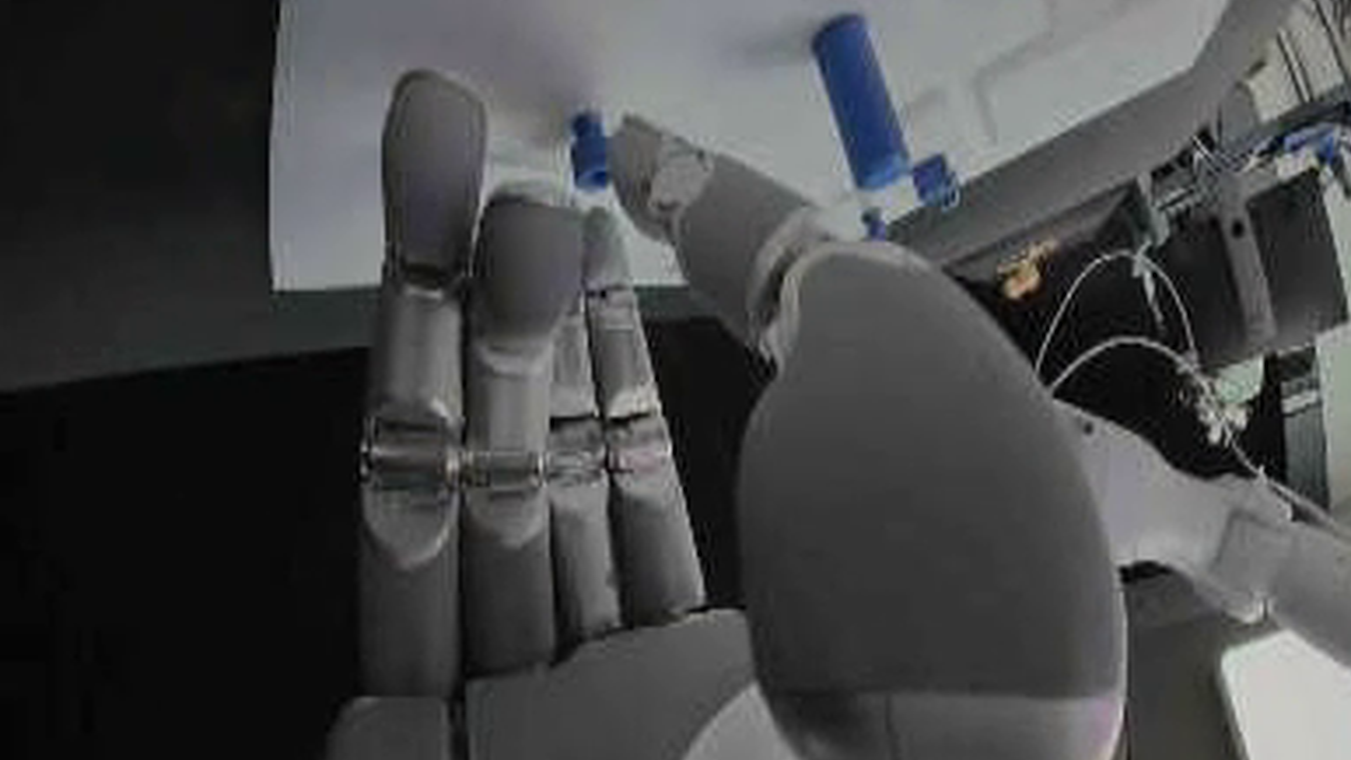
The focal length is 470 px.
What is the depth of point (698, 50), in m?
0.121
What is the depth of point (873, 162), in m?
0.112
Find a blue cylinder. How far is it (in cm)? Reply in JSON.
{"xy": [873, 138], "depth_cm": 11.2}
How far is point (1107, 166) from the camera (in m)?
0.418
